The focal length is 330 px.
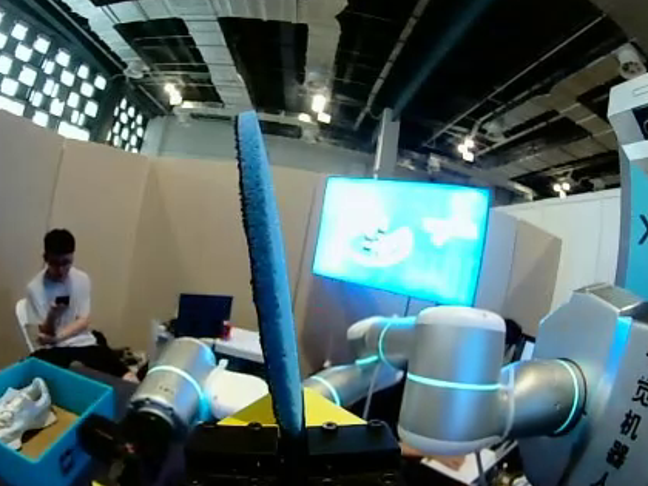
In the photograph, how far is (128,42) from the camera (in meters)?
4.126

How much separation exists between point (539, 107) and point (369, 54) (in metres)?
2.973

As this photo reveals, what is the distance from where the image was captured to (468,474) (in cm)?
95.5

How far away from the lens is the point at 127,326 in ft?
7.918

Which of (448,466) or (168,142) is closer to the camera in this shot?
(448,466)

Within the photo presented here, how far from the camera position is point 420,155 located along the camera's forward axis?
705.4 cm

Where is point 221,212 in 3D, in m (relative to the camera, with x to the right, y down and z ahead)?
(-0.783, -0.243, 2.415)

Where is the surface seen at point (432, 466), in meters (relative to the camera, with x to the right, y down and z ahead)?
(0.454, 0.866, 1.016)

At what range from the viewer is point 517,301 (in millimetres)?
2269

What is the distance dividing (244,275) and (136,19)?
14.446ft

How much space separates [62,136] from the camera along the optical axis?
1800mm

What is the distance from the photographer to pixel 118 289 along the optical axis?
235.5 cm

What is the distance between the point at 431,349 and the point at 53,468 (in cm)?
69.6

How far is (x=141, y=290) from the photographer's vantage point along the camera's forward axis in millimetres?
2429

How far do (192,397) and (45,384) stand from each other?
0.574m

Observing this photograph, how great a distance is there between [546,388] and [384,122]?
5977 mm

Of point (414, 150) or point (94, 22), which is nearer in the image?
point (94, 22)

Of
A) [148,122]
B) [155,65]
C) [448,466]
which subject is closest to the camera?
[448,466]

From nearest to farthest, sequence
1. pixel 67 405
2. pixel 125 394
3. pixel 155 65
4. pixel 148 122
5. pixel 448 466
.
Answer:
pixel 67 405, pixel 125 394, pixel 448 466, pixel 155 65, pixel 148 122

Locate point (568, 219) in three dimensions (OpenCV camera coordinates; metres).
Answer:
(2.371, -0.266, 2.501)

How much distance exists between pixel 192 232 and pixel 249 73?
445.3 cm

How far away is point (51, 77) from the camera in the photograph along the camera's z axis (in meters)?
3.419

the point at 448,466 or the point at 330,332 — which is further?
the point at 330,332
